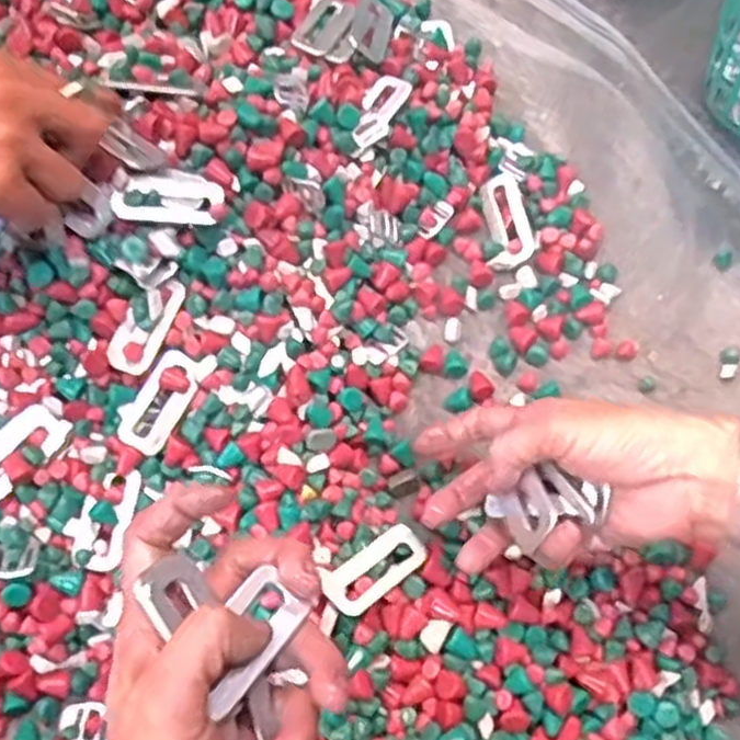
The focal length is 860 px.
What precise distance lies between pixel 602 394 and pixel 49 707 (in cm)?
35.7

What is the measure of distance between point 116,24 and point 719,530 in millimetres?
454

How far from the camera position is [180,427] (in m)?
0.495

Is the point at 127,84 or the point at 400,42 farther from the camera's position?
the point at 400,42

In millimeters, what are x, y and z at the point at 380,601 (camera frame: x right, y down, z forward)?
(6, 124, 459)

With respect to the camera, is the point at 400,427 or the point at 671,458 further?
the point at 400,427

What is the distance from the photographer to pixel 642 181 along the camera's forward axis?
1.776 feet

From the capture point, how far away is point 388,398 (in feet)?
1.699

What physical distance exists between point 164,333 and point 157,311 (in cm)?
1.3

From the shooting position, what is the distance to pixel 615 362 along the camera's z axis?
52.8cm

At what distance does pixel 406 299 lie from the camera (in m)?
0.531

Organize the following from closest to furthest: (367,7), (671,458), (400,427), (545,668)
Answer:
(671,458) < (545,668) < (400,427) < (367,7)

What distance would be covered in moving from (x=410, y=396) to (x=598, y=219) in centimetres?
16.5

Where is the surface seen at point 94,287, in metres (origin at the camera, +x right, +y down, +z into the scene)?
(-0.151, -0.045, 0.476)

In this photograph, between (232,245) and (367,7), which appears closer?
(232,245)

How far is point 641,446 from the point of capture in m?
0.381

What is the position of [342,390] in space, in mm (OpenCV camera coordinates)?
(-16, 12, 510)

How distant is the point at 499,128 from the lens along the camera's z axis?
0.570 meters

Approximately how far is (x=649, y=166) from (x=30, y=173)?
0.367m

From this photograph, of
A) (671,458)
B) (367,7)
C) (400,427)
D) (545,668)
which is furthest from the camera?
(367,7)

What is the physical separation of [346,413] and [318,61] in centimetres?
21.9

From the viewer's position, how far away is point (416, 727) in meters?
0.442

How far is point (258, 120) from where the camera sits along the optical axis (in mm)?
505
